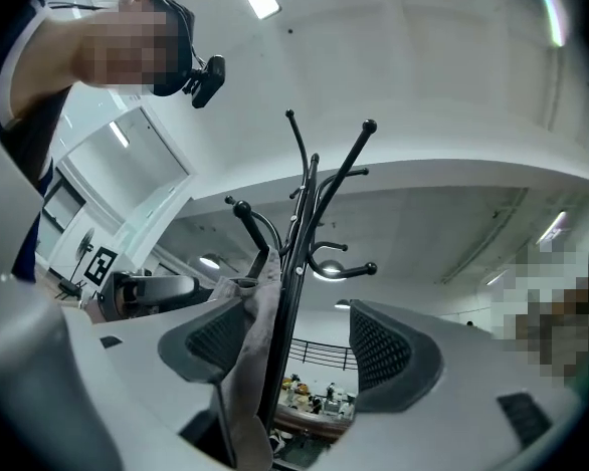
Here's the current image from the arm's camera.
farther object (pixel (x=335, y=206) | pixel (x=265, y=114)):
Pixel (x=335, y=206)
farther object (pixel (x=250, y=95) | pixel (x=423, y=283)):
Pixel (x=423, y=283)
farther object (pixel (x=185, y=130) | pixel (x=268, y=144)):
Pixel (x=268, y=144)
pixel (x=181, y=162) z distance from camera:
4.1 feet
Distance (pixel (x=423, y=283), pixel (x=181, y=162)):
21.7 feet
